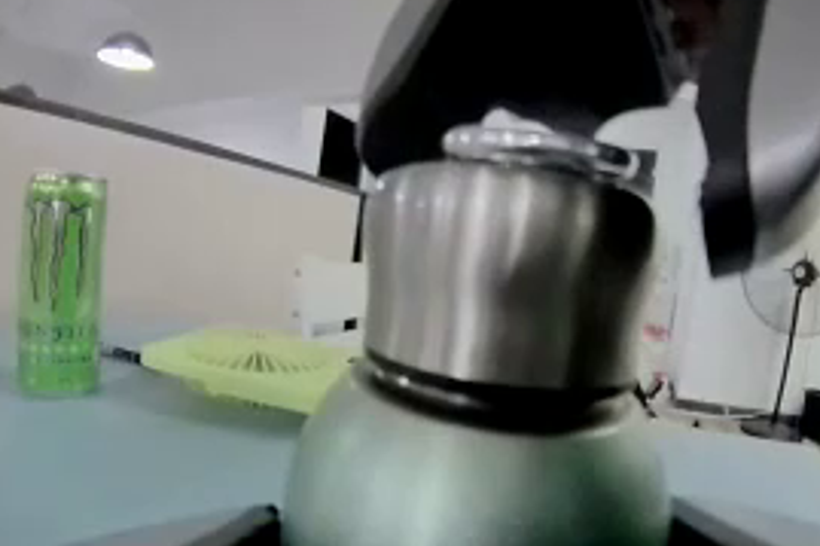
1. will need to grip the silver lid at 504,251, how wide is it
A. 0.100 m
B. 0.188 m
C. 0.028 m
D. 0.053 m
D
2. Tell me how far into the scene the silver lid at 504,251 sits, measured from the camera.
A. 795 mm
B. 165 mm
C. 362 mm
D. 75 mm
D
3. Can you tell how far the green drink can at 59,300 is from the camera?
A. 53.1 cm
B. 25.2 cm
B
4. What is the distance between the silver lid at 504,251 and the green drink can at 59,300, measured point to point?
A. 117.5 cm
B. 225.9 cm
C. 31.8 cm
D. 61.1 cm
C
